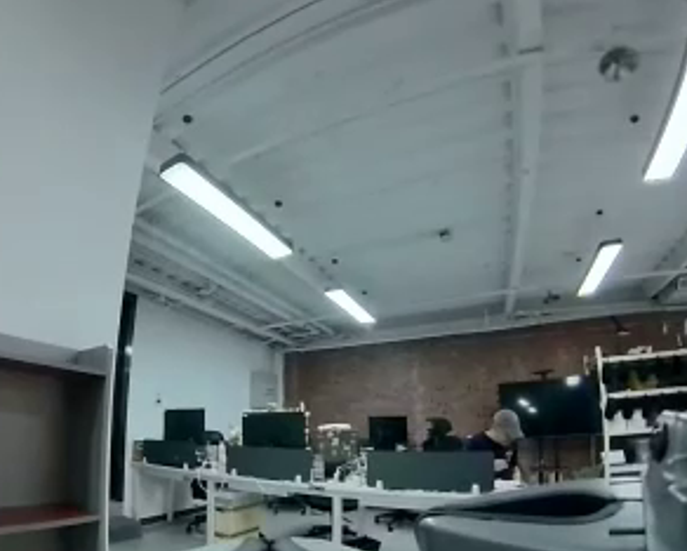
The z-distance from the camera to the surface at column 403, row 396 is 5.04m.
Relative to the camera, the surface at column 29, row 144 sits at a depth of 0.61m.
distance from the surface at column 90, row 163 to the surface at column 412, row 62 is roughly 1.70m
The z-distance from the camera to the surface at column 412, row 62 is 1.87m.
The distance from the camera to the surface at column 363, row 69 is 1.90m.
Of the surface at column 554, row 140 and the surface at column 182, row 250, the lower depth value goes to the surface at column 554, row 140.
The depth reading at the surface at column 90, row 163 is 0.77m.
